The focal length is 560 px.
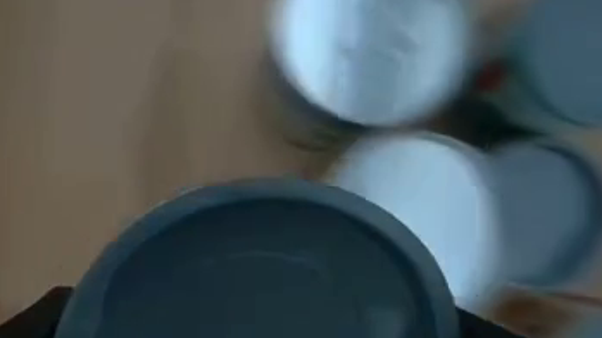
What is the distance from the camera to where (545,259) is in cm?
26.0

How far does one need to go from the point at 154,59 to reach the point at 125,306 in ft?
0.710

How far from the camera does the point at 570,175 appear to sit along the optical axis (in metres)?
0.264

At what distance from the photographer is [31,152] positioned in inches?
10.50

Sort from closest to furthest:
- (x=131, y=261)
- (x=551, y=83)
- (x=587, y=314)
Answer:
(x=131, y=261) < (x=551, y=83) < (x=587, y=314)

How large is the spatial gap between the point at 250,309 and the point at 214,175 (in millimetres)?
199

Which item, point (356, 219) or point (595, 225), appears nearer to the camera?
point (356, 219)

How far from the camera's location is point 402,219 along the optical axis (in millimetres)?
204

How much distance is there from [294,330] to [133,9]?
23.4 cm

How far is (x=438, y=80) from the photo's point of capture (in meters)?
0.210

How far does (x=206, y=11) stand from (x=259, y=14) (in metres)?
0.027

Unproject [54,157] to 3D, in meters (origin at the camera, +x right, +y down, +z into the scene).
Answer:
(-0.125, -0.006, 0.269)

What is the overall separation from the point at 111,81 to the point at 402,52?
0.482 ft

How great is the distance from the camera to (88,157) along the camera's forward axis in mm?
272

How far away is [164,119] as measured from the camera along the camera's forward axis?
28.0cm

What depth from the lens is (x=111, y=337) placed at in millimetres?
83

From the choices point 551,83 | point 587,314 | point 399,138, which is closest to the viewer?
point 399,138

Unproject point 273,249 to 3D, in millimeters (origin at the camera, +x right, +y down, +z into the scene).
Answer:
(-5, 13, 90)

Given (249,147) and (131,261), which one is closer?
(131,261)

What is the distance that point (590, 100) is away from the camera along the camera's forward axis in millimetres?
239

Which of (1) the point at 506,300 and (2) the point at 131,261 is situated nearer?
(2) the point at 131,261

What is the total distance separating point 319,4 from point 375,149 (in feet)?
0.175

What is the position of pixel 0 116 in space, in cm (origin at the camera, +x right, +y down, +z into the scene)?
(-15.1, -2.8, 26.5)
